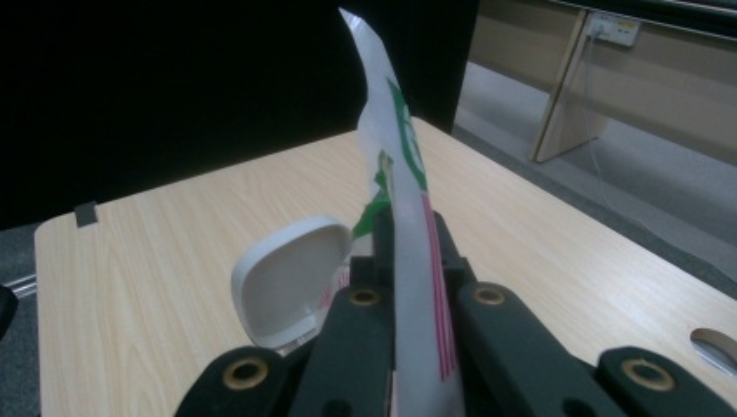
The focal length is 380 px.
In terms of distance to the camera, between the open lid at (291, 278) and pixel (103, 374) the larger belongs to pixel (103, 374).
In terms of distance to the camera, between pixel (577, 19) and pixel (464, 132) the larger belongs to pixel (464, 132).
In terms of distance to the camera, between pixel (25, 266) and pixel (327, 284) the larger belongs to pixel (25, 266).
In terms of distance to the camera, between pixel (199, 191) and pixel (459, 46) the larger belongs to pixel (459, 46).
